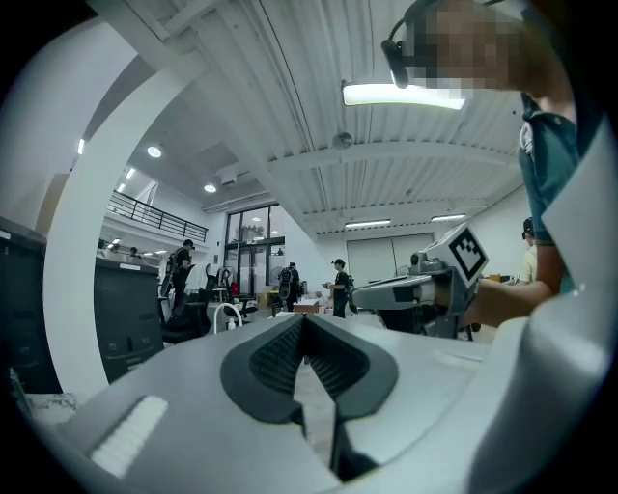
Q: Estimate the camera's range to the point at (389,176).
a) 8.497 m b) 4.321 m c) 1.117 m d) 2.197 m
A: d) 2.197 m
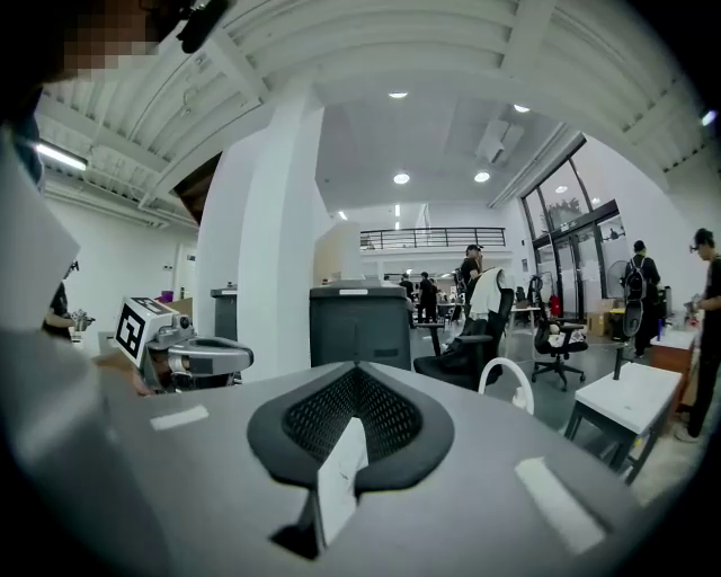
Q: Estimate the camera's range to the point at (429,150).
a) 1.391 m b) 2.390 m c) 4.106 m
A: c) 4.106 m
